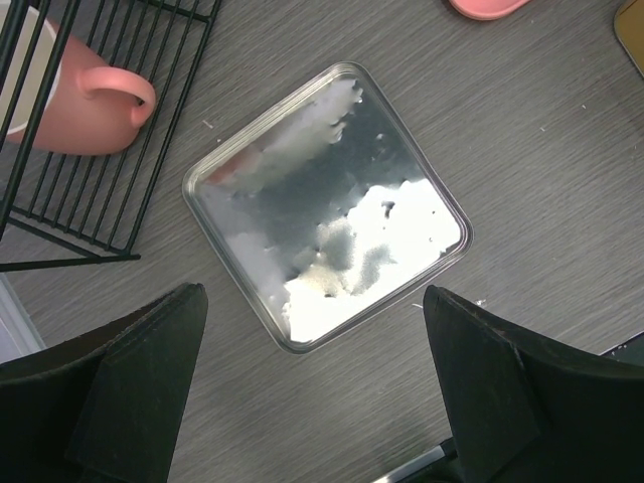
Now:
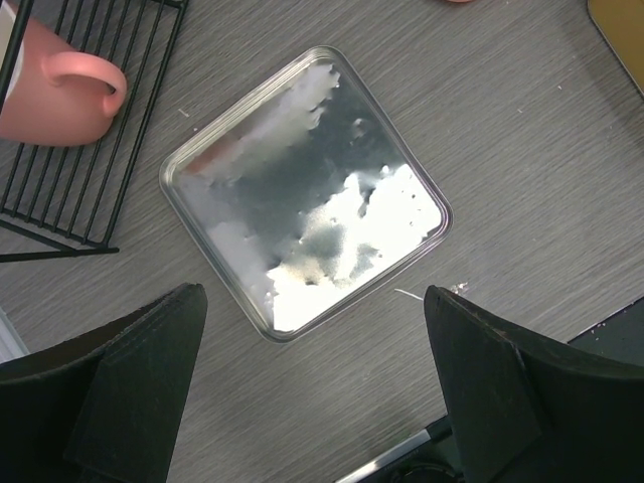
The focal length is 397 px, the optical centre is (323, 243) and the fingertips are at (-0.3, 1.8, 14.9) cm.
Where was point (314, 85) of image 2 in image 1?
[337, 100]
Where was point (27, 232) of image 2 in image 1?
[52, 238]
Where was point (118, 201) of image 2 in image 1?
[141, 209]
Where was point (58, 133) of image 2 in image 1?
[88, 143]
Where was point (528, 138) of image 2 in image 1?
[551, 156]
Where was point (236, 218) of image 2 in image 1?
[257, 229]
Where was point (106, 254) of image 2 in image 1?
[127, 260]
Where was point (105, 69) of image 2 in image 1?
[135, 83]
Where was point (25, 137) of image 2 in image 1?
[56, 146]
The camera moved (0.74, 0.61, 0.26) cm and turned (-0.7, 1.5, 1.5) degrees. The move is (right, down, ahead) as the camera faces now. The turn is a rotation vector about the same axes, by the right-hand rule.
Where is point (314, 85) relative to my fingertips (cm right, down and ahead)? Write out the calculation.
Match in image 1: (337, 100)
Lens distortion: small
Corrected for the turn = (337, 100) rotated by (0.7, -1.5, -1.5) degrees = (323, 94)
Shift in x = 323 - 314 = 9 px, too small to triangulate
Depth by eye: about 32.3 cm
Right of the camera = (x - centre x) * depth / focal length = (314 - 323) * 32.3 / 397 = -0.7 cm
Down from the camera = (y - centre y) * depth / focal length = (85 - 243) * 32.3 / 397 = -12.9 cm
Offset = (right, down, depth) - fingertips = (-0.7, -12.9, 32.3) - (-0.3, 1.8, 14.9) = (-0.4, -14.7, 17.4) cm
If I closed now, would that point be between the fingertips? no
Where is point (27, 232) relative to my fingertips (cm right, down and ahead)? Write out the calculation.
Match in image 1: (52, 238)
Lens distortion: small, but the shift is too small to rely on once the turn is undone
Depth by eye: about 29.3 cm
Right of the camera: about -22.2 cm
Down from the camera: about -0.8 cm
Offset = (right, down, depth) - fingertips = (-22.2, -0.8, 29.3) - (-0.3, 1.8, 14.9) = (-21.9, -2.6, 14.4) cm
If I closed now, would that point be between the fingertips? no
